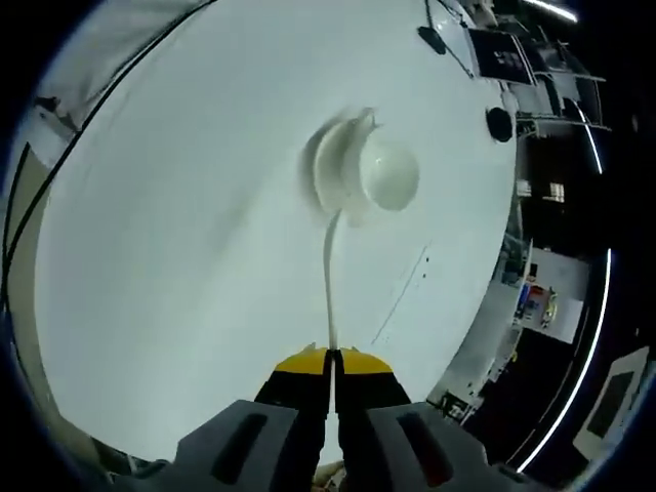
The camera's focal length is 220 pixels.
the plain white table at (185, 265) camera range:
7.5 inches.
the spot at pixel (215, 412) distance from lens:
9.1 inches.
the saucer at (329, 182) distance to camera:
9.5 inches.
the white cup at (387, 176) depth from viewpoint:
10.1 inches.
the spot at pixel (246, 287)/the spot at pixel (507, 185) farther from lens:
The spot at pixel (507, 185).
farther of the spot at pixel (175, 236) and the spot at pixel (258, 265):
The spot at pixel (258, 265).
